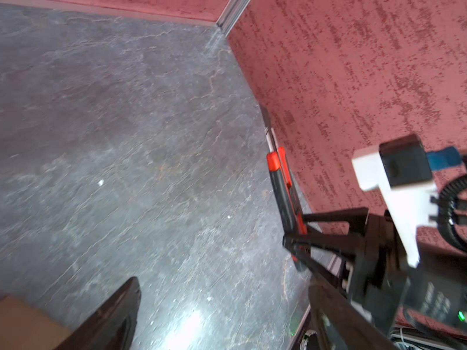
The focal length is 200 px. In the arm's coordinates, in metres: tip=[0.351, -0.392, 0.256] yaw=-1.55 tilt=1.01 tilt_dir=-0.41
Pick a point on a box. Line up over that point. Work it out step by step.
Box: at (7, 325)
Spot straight below the gripper: (126, 274)
Gap right in the picture ≈ -0.104 m
Gap up in the picture ≈ -0.041 m
Picture right, in the arm's axes = (cos(yaw), sin(yaw)) = (cos(-1.55), sin(-1.55)) = (0.021, -1.000)
Picture up, in the arm's axes = (-sin(yaw), cos(yaw)) = (1.000, 0.021)
Move = gap right · picture right + gap up · picture up = -0.104 · (0.021, -1.000) + (-0.041) · (1.000, 0.021) = (-0.043, 0.103) m
Target = tip + move = (0.351, -0.392) + (-0.043, 0.103) = (0.308, -0.289) m
Length of the move = √((-0.043)² + 0.103²) = 0.112 m
Lined up to begin with (within 0.02 m)? 0.112 ≥ 0.02, so no
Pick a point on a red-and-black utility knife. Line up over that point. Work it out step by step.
Red-and-black utility knife: at (283, 187)
Spot straight below the gripper: (126, 274)
Gap right in the picture ≈ 0.108 m
Gap up in the picture ≈ 0.081 m
Picture right, in the arm's axes = (cos(yaw), sin(yaw)) = (cos(-1.55), sin(-1.55)) = (0.021, -1.000)
Picture up, in the arm's axes = (-sin(yaw), cos(yaw)) = (1.000, 0.021)
Move = gap right · picture right + gap up · picture up = 0.108 · (0.021, -1.000) + 0.081 · (1.000, 0.021) = (0.083, -0.106) m
Target = tip + move = (0.351, -0.392) + (0.083, -0.106) = (0.434, -0.498) m
Length of the move = √(0.083² + (-0.106)²) = 0.135 m
Lined up to begin with (within 0.02 m)? 0.135 ≥ 0.02, so no
